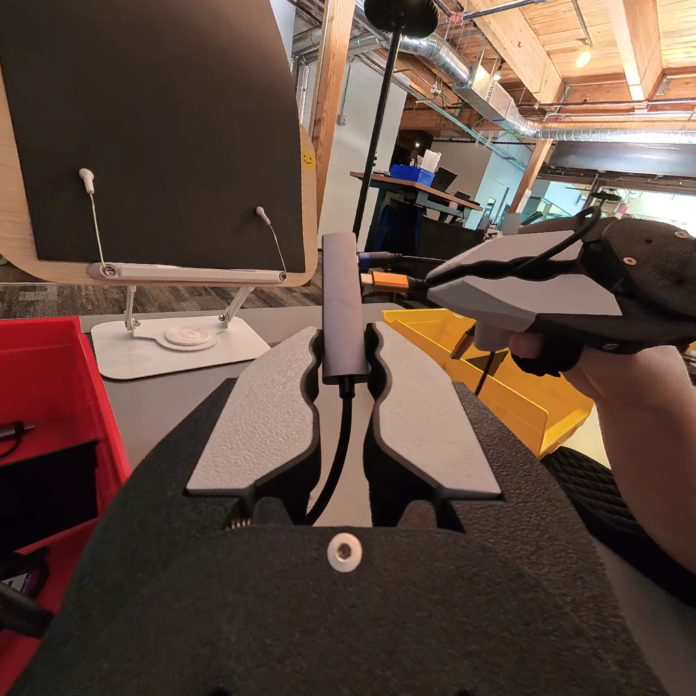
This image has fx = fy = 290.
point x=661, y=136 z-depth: 4.1 m
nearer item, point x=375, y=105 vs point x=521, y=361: point x=521, y=361
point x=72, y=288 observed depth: 2.1 m
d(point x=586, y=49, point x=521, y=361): 6.3 m
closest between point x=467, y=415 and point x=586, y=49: point x=467, y=415
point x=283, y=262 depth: 0.4 m
